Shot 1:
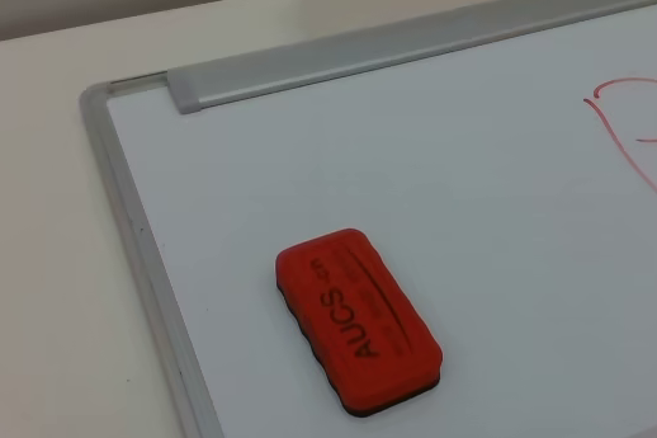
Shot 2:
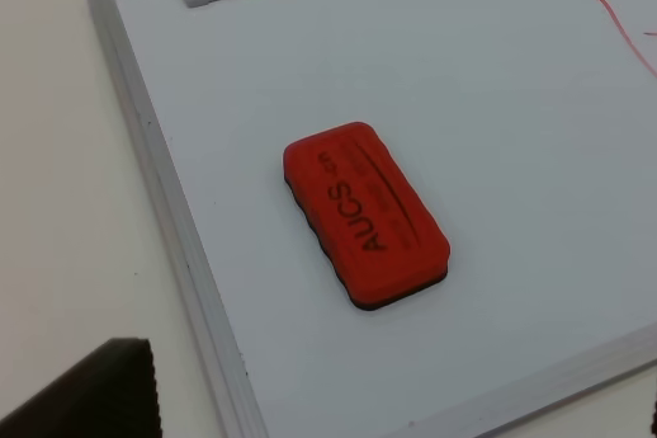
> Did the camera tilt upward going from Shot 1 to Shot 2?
no
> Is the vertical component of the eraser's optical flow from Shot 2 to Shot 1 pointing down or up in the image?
down
